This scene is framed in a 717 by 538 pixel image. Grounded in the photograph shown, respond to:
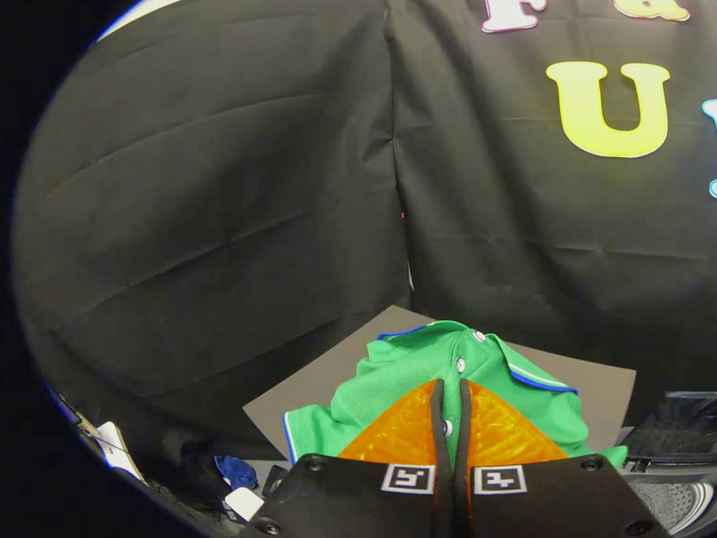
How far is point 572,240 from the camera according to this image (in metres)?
0.65

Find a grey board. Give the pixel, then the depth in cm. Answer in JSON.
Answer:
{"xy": [321, 380], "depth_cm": 37.2}

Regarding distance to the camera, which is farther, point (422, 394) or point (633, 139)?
point (633, 139)

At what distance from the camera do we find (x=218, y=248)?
0.74 m

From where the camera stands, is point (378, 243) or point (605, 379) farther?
point (378, 243)

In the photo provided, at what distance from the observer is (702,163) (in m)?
0.31

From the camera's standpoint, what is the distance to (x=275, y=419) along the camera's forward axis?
321 mm

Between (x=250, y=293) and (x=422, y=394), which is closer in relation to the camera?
(x=422, y=394)

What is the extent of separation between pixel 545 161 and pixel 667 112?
378 millimetres

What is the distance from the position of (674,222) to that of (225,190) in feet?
3.66

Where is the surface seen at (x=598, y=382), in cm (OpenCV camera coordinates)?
(24.1, 14.7, 22.9)

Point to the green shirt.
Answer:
[414,372]

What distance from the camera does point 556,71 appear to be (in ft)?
1.62

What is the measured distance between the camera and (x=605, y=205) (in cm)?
54.9

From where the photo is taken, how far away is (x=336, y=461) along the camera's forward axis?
7.0cm

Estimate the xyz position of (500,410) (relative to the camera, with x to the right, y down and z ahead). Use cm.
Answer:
(4.9, 6.3, 9.5)

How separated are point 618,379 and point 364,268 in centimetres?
75.6

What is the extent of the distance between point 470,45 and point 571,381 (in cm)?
94.0

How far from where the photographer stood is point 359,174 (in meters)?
0.84
